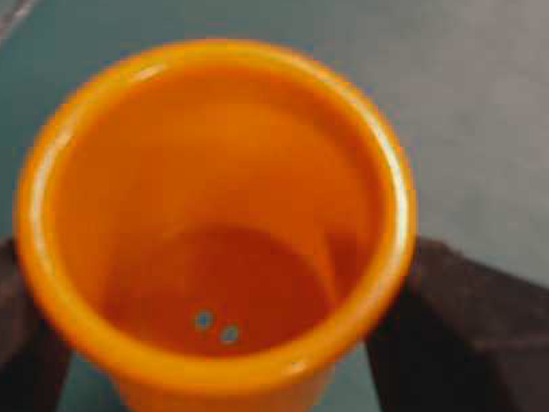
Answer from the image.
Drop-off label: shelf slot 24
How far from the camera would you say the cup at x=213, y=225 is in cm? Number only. 15.7
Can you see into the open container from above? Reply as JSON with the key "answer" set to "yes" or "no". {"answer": "yes"}
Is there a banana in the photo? No, there is no banana in the photo.
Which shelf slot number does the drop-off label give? Slot 24
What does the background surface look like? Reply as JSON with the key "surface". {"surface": "plain grey-green surface"}
